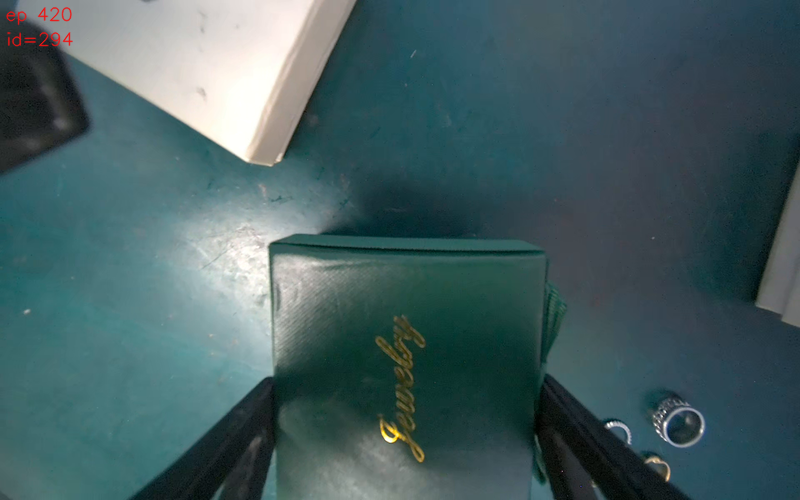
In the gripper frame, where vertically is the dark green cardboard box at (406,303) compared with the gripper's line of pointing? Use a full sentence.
The up/down offset of the dark green cardboard box at (406,303) from the tool axis, in the tool frame, is 3.6 centimeters up.
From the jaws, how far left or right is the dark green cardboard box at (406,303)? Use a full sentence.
The off-center distance of the dark green cardboard box at (406,303) from the gripper centerline is 0.3 centimeters to the left.
